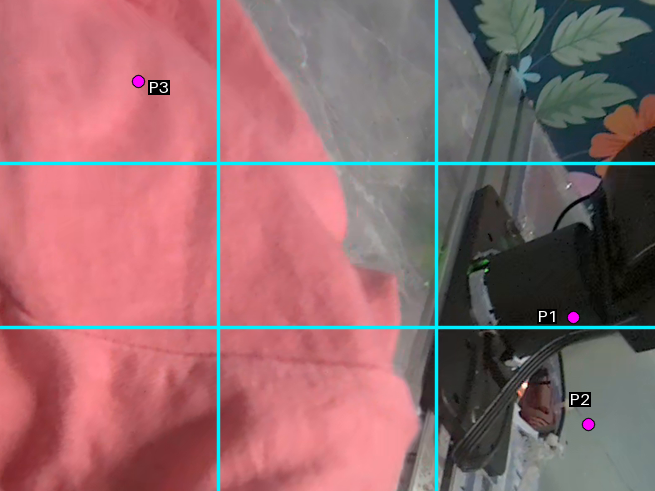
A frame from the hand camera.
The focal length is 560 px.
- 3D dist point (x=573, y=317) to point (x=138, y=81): 29 centimetres
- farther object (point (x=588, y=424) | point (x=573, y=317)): Point (x=588, y=424)
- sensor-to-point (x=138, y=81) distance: 11 centimetres
